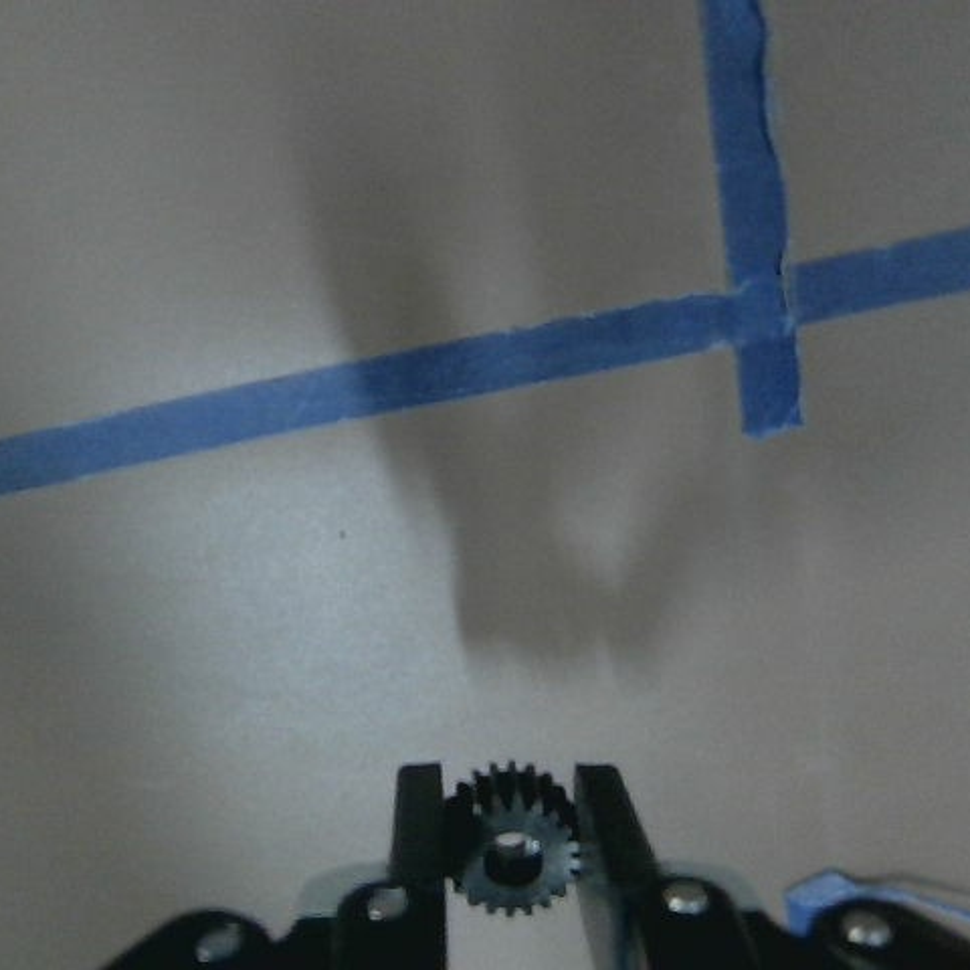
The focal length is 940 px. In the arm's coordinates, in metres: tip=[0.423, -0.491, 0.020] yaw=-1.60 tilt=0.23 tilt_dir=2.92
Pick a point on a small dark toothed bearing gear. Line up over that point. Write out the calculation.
Small dark toothed bearing gear: pixel (516, 859)
Spot straight below the gripper: (507, 823)
Gap right in the picture ≈ 0.001 m
Gap up in the picture ≈ 0.000 m
Picture right, in the arm's axes = (cos(yaw), sin(yaw)) = (cos(-1.60), sin(-1.60)) = (-0.029, -1.000)
Picture up, in the arm's axes = (-sin(yaw), cos(yaw)) = (1.000, -0.029)
Move = gap right × picture right + gap up × picture up = 0.001 × (-0.029, -1.000) + 0.000 × (1.000, -0.029) = (0.000, -0.001) m
Target = tip + move = (0.423, -0.491) + (0.000, -0.001) = (0.423, -0.492) m
Length of the move = √(0.000² + (-0.001)²) = 0.001 m
Already lined up (within 0.02 m)? 0.001 < 0.02, so yes
